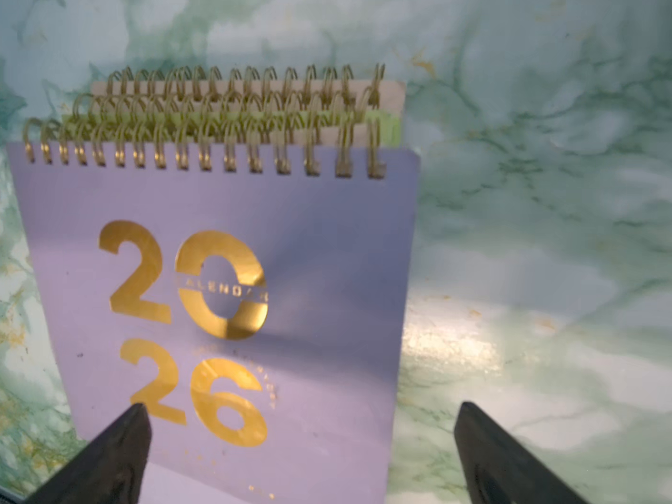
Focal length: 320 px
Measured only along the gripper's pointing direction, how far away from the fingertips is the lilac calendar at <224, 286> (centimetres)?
Around 2.5 centimetres to go.
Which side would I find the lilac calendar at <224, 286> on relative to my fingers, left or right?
Left.
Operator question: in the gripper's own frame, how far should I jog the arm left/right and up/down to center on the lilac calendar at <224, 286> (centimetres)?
Move 2.4 centimetres left and 2.8 centimetres up.
